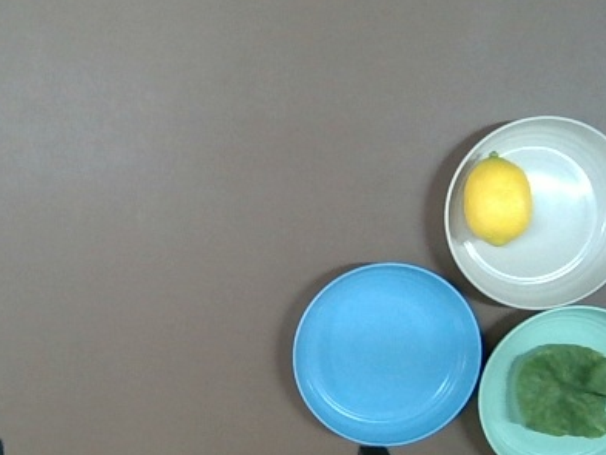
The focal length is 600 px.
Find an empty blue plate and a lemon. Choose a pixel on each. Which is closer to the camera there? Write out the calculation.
Empty blue plate: pixel (387, 353), depth: about 64.5 cm
Lemon: pixel (495, 199), depth: about 57.9 cm
Compare the depths: 57.9 < 64.5
Answer: lemon
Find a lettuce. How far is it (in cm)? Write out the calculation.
Location: (565, 390)
Edges: (578, 436), (585, 347)
Size in the image = sqrt((585 - 578)^2 + (436 - 347)^2) = 89 px
Actual size: about 9.6 cm
Distance from the camera = focal length * actual size / size in the image = 600 * 9.6 / 89 = 64.7 cm
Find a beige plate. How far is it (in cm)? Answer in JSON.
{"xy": [572, 224], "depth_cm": 62.0}
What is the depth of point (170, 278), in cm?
65.0
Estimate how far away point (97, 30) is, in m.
0.625
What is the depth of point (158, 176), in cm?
63.9
